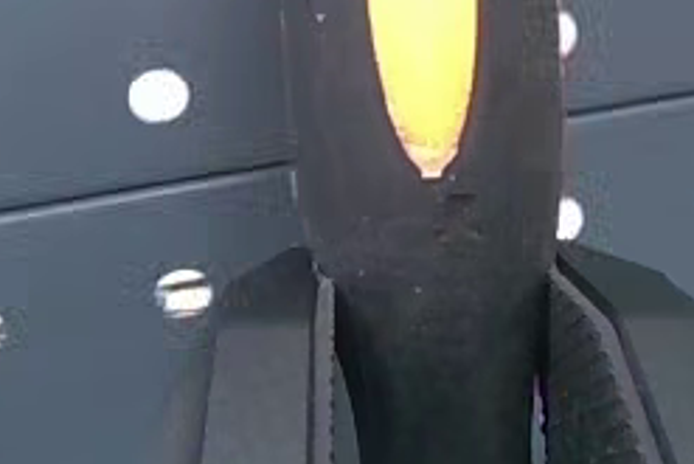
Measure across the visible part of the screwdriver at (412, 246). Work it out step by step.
Actual span ≈ 2.0 cm
Edges: (314, 251), (552, 241)
Apparent span = sqrt((552 - 314)^2 + (251 - 241)^2) = 238 px
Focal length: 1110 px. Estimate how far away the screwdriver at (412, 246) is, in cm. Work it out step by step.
Distance from the camera = focal length * actual span / apparent span = 1110 * 2.0 / 238 = 9.3 cm
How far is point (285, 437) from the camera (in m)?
0.068
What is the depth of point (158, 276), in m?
0.137
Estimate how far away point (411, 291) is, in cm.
8.8
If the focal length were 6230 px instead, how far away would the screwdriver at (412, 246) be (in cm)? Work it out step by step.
Distance from the camera = focal length * actual span / apparent span = 6230 * 2.0 / 238 = 52.4 cm
